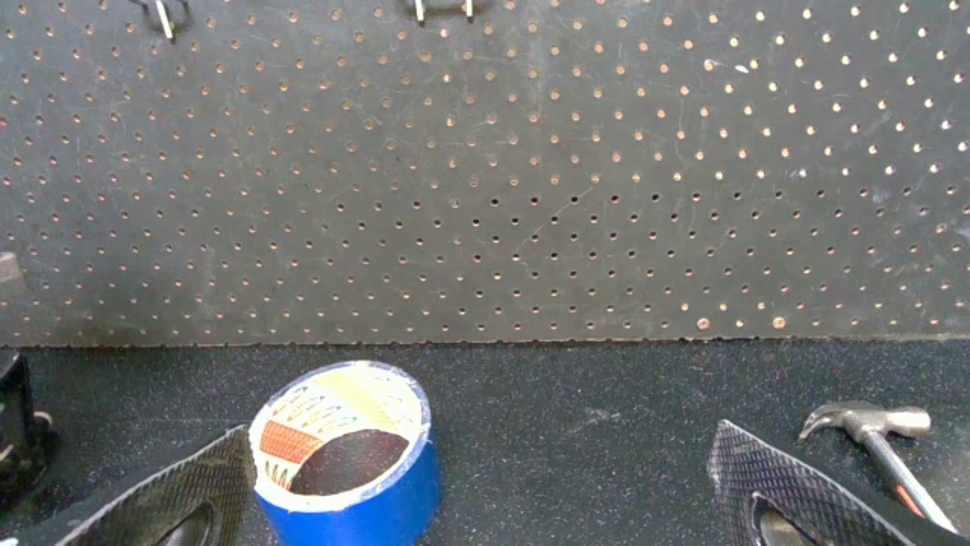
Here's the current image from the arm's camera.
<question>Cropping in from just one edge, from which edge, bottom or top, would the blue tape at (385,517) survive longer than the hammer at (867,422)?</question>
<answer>Top</answer>
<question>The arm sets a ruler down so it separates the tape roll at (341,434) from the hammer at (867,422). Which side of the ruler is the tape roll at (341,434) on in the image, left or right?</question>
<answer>Left</answer>
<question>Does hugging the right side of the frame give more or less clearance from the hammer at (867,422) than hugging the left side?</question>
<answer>Less</answer>
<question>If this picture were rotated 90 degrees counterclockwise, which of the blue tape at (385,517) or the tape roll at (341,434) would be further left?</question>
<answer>The tape roll</answer>
